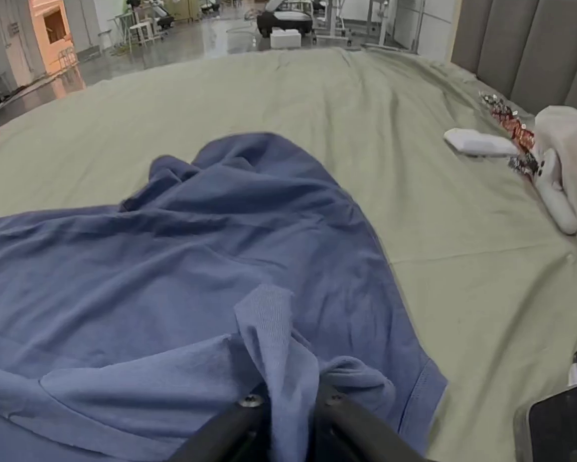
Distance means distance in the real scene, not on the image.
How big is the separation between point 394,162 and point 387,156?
0.041ft

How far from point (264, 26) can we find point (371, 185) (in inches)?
150.17

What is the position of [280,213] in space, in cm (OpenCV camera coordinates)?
(-0.7, -1.5, 24.5)

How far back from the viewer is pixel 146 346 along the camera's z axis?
0.566 ft

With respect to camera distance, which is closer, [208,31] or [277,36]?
[277,36]

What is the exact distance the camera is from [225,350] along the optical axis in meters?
0.143

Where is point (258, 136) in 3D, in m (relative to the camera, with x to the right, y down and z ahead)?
(-0.034, -0.109, 0.315)

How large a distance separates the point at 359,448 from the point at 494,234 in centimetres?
26.9

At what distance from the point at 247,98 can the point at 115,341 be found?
424 millimetres

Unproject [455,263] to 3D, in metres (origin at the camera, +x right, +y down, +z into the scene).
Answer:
(0.143, 0.026, 0.215)

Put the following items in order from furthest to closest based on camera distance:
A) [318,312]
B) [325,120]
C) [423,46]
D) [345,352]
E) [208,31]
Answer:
[208,31] → [423,46] → [325,120] → [318,312] → [345,352]

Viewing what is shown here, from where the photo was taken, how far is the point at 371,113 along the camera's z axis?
40.2 cm

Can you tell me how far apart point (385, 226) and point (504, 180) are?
0.215m

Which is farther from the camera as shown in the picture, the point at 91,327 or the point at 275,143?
the point at 275,143

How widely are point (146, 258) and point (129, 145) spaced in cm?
24.2

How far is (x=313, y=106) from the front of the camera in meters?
0.422

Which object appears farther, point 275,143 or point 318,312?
point 275,143

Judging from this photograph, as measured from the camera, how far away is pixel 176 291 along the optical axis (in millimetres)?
203

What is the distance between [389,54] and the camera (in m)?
0.685

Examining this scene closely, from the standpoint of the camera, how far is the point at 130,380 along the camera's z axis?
0.129m

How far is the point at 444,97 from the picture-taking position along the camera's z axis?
0.470 metres

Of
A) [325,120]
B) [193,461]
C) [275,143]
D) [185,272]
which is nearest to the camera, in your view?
[193,461]

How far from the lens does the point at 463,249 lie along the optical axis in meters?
0.225
